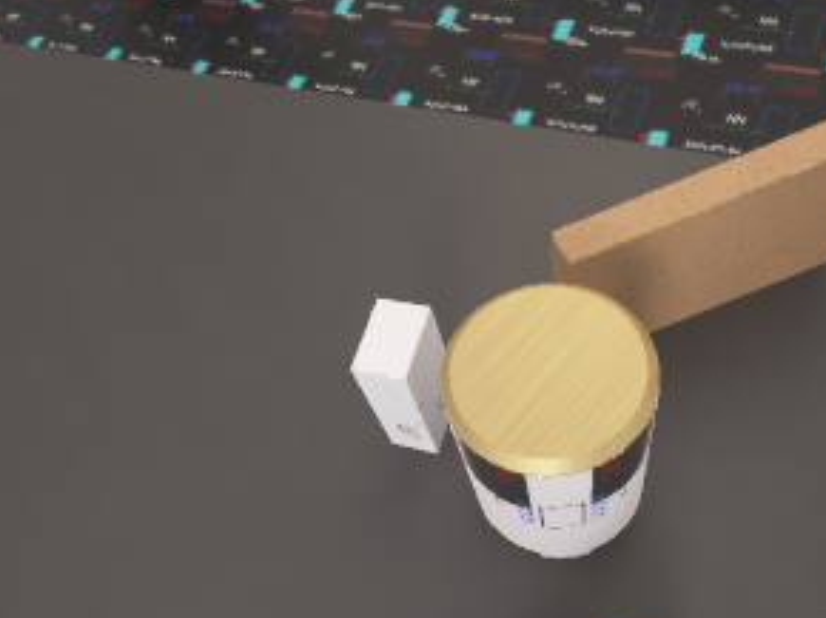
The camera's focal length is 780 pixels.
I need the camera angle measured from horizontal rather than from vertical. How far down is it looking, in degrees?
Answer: 55°
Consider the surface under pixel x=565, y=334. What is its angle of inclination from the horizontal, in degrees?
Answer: 0°
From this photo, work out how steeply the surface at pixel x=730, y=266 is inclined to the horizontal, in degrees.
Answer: 90°
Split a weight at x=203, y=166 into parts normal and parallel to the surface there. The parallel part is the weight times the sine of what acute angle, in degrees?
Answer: 0°
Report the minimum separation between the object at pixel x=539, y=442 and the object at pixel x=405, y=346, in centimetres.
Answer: 2 centimeters
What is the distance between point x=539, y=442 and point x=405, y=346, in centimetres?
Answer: 8 centimeters
